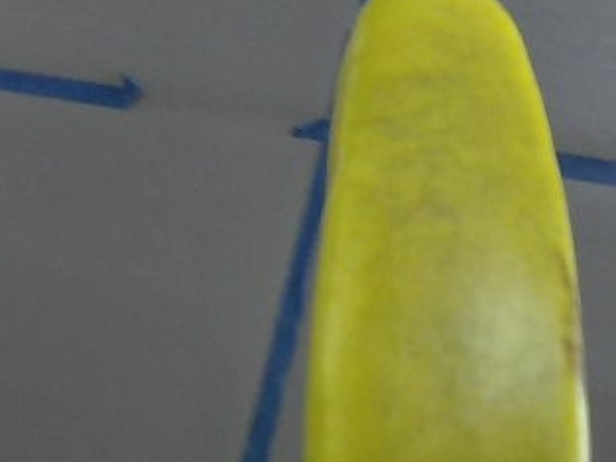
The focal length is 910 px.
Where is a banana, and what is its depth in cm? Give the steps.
Position in the image: (445, 431)
Endpoints: (310, 383), (583, 389)
Size in pixels = √((583 - 310)² + (389 - 383)²) = 273 px
True size ≈ 3.4 cm
Distance from the camera = focal length × true size / size in pixels = 910 × 3.4 / 273 = 11.3 cm
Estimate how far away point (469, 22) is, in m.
0.140
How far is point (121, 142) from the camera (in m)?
0.384
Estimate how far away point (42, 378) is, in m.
0.363
